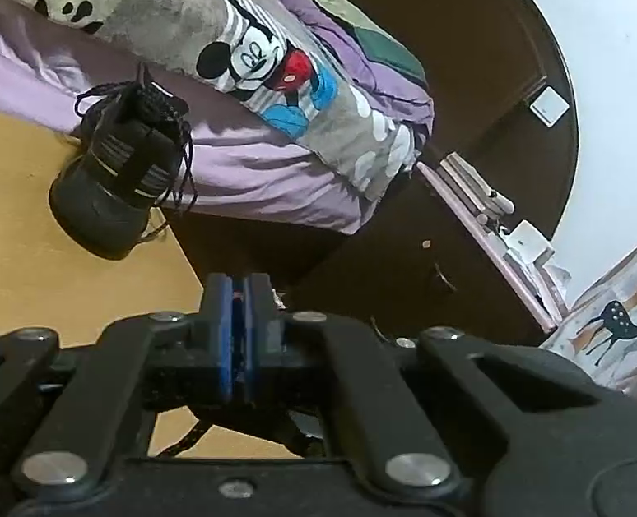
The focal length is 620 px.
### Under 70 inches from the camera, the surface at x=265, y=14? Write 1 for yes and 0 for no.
1

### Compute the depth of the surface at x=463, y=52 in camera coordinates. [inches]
around 60.8 inches

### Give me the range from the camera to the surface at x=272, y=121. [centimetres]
around 99.4 centimetres

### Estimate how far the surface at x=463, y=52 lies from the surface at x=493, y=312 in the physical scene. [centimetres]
around 72.3 centimetres

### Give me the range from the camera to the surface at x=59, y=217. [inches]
around 19.4 inches

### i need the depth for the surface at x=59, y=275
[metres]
around 0.452 metres

